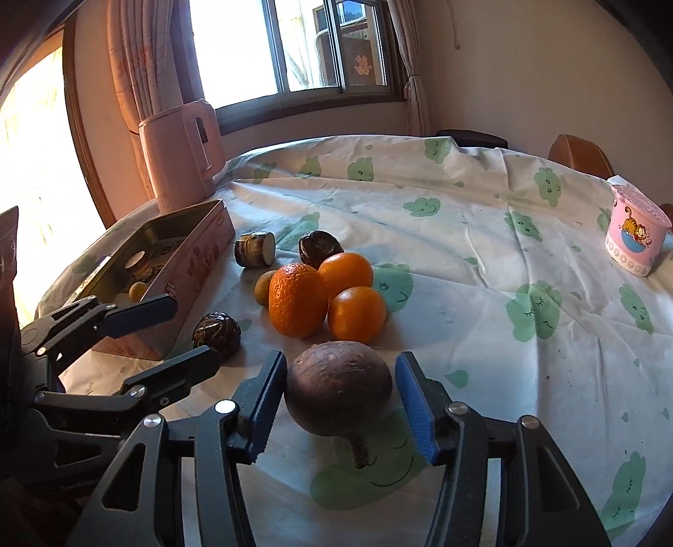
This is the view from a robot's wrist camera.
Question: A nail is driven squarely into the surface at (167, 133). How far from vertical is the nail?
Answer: 87 deg

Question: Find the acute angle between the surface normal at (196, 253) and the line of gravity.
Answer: 87 deg

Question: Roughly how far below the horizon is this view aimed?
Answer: 39 deg

